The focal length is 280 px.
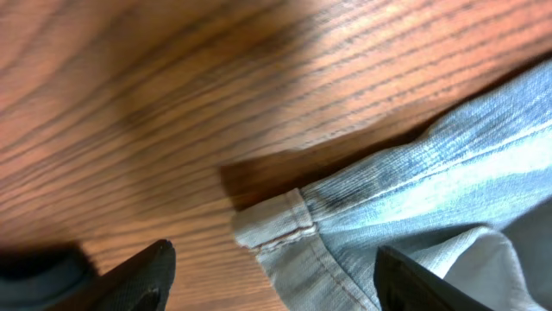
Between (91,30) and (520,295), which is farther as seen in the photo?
(520,295)

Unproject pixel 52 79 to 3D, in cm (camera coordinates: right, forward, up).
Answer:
(-9.1, 11.2, 3.1)

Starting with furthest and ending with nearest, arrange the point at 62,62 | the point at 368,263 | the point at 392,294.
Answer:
the point at 368,263 → the point at 62,62 → the point at 392,294

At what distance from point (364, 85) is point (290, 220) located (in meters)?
0.067

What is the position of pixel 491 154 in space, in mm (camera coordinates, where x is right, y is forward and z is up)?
(94, 121, 1)

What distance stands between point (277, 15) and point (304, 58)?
0.018m

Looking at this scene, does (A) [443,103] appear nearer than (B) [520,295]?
Yes

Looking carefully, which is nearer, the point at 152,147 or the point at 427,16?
the point at 427,16

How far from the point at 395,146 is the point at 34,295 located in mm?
196

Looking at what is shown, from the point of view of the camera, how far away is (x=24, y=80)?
0.112m

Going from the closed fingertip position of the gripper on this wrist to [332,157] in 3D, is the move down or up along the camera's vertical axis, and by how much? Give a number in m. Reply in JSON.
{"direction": "up", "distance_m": 0.033}

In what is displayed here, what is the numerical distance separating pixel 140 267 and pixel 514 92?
0.492 ft

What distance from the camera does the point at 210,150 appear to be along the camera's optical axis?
128 millimetres

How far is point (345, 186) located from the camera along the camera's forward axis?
0.126 meters

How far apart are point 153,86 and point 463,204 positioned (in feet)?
0.505

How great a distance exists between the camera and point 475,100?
0.117 meters

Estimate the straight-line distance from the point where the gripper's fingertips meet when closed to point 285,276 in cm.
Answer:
4.7

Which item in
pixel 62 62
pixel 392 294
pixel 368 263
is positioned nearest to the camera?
pixel 392 294

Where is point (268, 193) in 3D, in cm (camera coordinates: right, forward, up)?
(-0.4, 14.0, -1.9)

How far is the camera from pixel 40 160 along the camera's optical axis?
0.130m

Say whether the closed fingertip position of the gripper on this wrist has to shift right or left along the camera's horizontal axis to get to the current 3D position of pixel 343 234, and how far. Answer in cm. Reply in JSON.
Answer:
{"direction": "right", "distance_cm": 3.3}

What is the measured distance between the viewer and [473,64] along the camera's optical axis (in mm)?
111

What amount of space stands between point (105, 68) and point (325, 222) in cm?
11.4

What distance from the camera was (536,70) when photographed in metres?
0.111

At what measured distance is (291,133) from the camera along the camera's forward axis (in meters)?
0.125

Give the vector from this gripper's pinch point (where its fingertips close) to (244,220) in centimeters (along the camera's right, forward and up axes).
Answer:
(-1.4, 3.7, 0.3)

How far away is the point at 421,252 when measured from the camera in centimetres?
14.4
